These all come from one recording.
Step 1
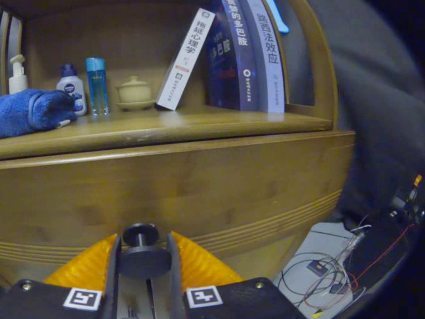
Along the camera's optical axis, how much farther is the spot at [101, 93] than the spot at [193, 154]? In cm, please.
roughly 19.4 cm
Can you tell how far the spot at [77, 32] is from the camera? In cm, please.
roughly 32.4 cm
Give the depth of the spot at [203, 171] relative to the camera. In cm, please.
roughly 16.8 cm
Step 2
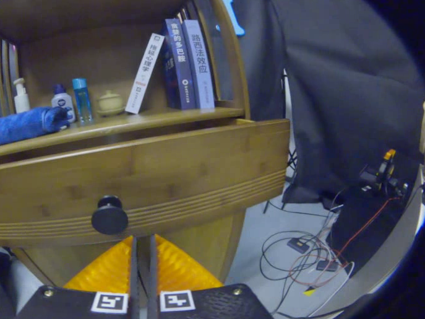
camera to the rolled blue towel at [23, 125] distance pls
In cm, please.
roughly 23.5 cm
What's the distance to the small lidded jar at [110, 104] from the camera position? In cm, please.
roughly 47.5 cm
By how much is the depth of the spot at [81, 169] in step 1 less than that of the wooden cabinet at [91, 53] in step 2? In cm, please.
35.0 cm
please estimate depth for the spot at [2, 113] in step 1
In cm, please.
roughly 12.3 cm
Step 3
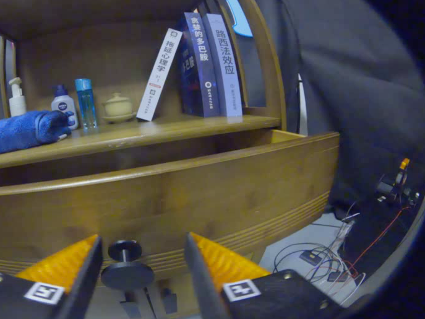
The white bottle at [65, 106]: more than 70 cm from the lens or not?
no
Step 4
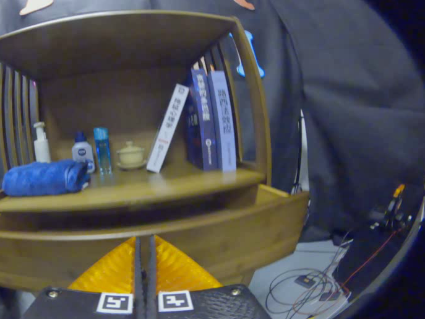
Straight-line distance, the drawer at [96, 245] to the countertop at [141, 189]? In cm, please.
roughly 17.0 cm
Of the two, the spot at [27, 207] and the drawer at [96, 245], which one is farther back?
the spot at [27, 207]
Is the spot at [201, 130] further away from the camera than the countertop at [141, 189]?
yes
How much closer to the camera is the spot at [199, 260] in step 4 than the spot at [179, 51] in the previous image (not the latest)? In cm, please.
20.6 cm
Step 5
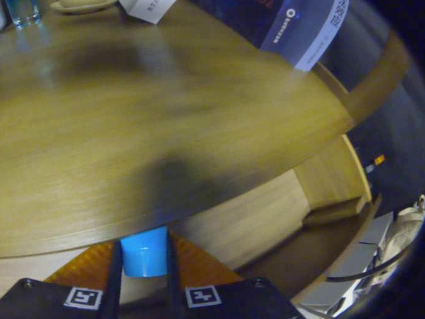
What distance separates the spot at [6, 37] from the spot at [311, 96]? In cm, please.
roughly 35.4 cm
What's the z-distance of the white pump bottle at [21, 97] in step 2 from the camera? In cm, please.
roughly 33.3 cm
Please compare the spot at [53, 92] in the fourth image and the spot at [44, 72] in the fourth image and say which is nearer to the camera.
the spot at [44, 72] in the fourth image
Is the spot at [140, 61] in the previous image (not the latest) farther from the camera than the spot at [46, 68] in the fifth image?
yes
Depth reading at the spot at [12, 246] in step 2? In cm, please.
roughly 15.1 cm
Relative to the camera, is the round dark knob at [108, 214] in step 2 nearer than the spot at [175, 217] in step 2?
yes
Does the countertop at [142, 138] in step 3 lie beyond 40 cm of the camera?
no
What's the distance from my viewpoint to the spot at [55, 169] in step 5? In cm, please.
roughly 7.4 cm
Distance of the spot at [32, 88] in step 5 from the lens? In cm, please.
roughly 8.6 cm
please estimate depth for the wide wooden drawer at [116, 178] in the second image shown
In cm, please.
roughly 19.6 cm
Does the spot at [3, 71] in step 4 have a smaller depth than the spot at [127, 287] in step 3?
no
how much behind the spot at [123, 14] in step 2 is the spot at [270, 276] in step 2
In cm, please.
roughly 34.1 cm
